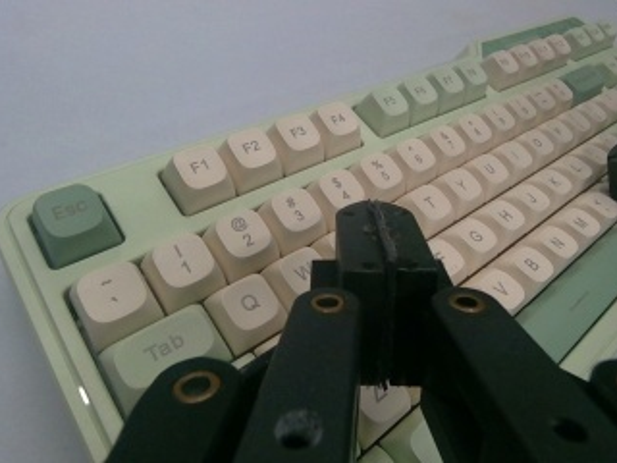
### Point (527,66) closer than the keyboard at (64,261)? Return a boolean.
false

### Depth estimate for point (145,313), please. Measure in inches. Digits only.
4.1

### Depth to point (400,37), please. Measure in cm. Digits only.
28.6

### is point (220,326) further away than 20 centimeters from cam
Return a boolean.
false

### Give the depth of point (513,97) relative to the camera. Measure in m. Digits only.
0.193

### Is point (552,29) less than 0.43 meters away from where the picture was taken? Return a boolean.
true

